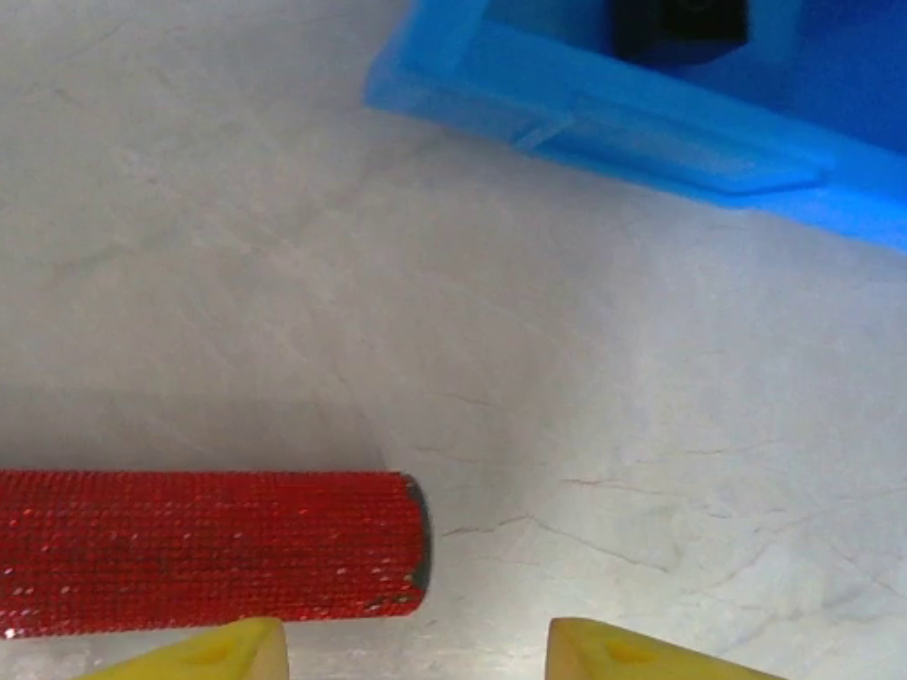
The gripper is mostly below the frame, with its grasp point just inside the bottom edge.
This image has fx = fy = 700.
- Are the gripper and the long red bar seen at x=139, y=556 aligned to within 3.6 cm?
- No.
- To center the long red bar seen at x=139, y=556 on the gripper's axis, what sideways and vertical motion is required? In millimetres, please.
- Left: 61 mm, down: 29 mm.
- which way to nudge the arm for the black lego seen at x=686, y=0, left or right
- Right.
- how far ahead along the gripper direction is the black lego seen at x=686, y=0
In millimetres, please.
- 148 mm.
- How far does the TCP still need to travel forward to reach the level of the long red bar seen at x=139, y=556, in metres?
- 0.056 m.
